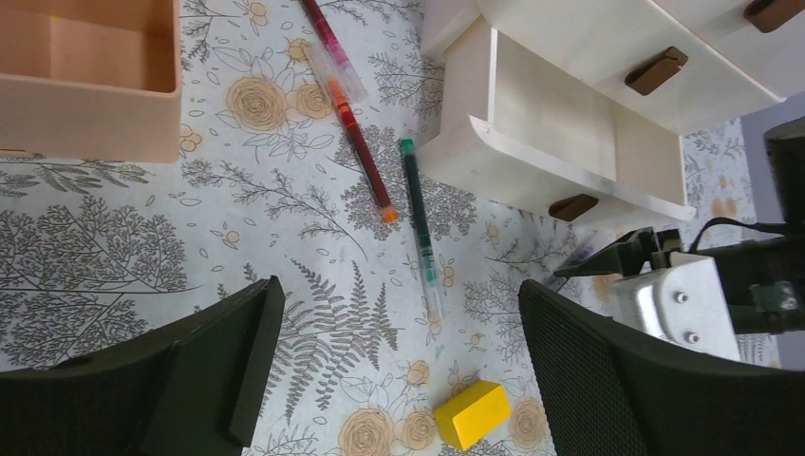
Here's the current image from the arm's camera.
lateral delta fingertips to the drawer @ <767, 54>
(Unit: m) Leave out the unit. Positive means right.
0.255
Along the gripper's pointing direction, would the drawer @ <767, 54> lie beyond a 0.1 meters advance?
Yes
